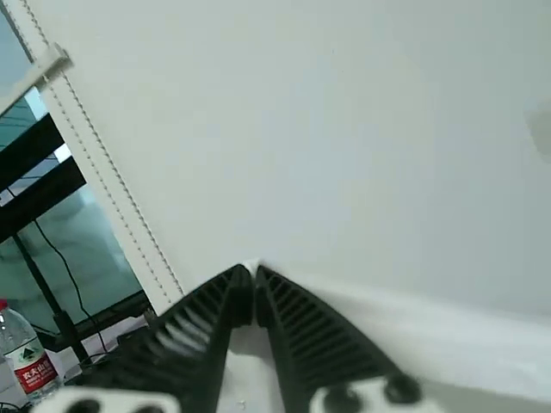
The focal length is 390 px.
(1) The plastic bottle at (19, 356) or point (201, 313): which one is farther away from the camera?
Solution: That's the plastic bottle at (19, 356).
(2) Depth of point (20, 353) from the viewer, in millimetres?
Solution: Estimated at 878 mm.
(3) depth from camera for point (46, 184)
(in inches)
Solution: 54.7 in, roughly.
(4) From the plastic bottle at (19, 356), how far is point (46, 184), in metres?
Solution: I get 0.704 m.
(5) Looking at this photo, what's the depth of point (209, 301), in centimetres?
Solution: 10.7 cm.
